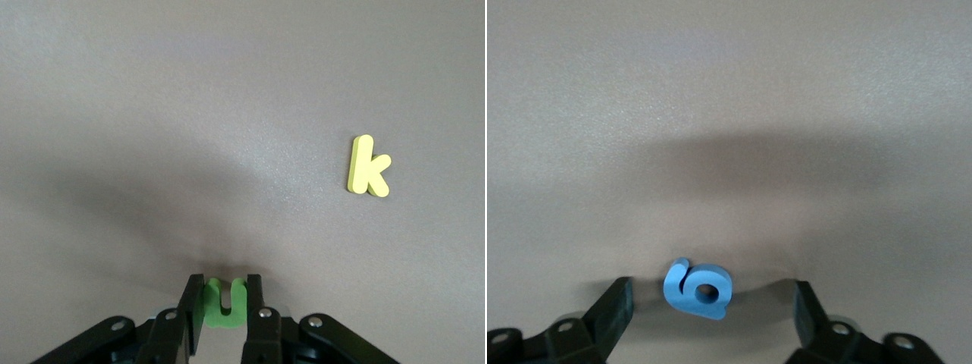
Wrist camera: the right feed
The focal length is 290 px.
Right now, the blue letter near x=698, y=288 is 2 centimeters from the gripper tips.
